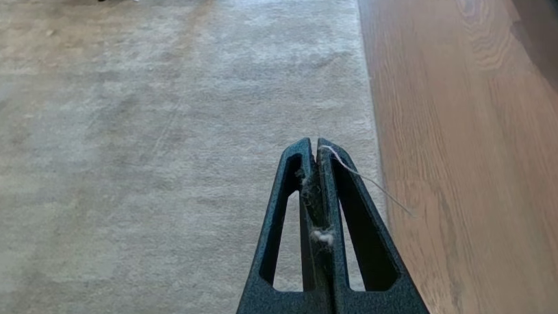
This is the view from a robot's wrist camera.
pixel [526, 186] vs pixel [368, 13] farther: Pixel [368, 13].
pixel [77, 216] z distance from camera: 84.7 cm.
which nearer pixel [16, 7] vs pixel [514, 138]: Pixel [514, 138].
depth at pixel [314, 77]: 107.7 cm.
